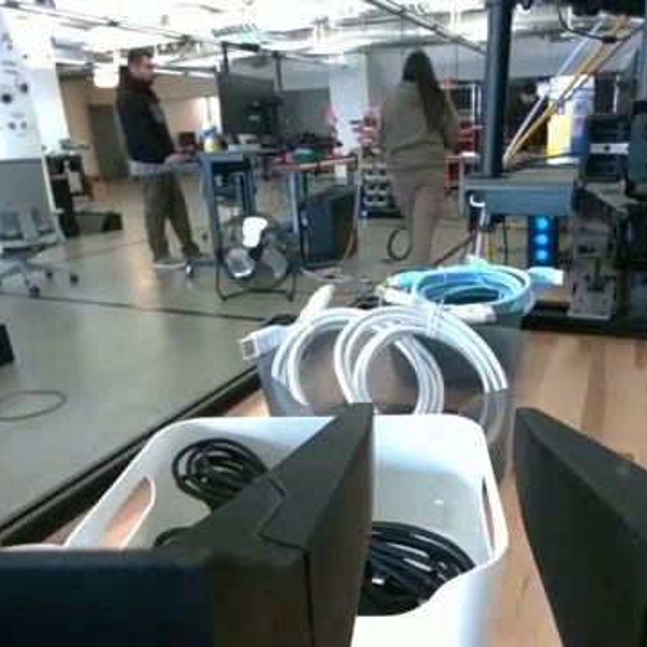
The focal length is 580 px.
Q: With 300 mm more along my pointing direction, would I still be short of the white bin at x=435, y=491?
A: No.
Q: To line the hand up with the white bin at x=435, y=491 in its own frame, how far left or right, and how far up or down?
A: 13 mm right and 137 mm down.
